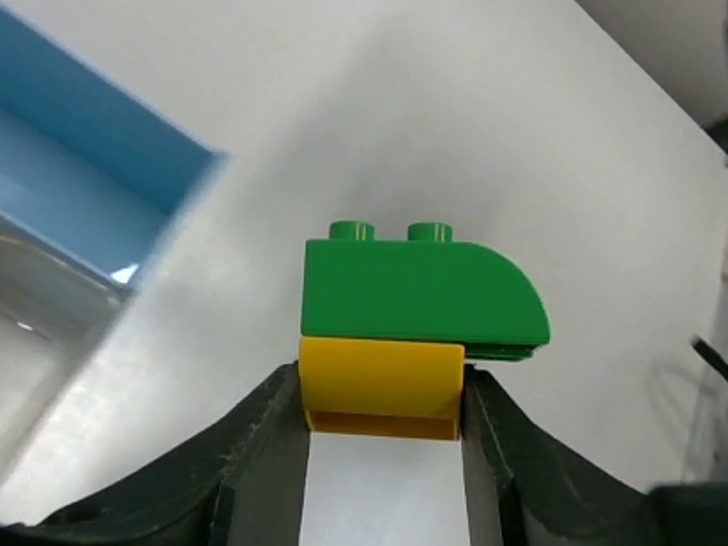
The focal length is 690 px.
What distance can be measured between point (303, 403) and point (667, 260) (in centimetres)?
46.7

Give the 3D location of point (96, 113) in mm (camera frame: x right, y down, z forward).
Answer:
(-114, -68, 308)

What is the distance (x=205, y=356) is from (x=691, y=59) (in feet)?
1.782

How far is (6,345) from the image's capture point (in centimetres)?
30.2

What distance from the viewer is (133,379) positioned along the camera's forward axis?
1.053ft

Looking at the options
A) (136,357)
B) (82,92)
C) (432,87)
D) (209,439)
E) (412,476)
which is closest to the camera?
(209,439)

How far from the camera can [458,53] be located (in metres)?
0.493

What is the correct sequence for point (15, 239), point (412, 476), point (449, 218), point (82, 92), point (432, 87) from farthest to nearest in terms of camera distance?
point (432, 87)
point (449, 218)
point (412, 476)
point (82, 92)
point (15, 239)

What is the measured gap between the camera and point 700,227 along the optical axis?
1.860ft

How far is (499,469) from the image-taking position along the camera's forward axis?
0.290ft

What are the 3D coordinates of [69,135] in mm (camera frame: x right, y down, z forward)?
(-135, -63, 330)

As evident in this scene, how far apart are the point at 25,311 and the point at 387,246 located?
0.755 feet

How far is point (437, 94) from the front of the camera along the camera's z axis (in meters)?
0.469

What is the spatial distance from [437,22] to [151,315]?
0.297 m

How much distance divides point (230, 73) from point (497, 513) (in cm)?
35.7

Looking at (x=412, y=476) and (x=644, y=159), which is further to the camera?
(x=644, y=159)

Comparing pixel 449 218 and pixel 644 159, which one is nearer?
pixel 449 218

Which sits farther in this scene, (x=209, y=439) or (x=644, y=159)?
(x=644, y=159)

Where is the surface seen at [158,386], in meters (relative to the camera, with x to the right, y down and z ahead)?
(-0.094, 0.052, 0.325)

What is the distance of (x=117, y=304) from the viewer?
0.894 feet

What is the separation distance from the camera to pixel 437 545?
1.183 feet

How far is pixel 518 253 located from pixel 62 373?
0.283 m

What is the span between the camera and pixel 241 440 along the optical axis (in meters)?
0.103
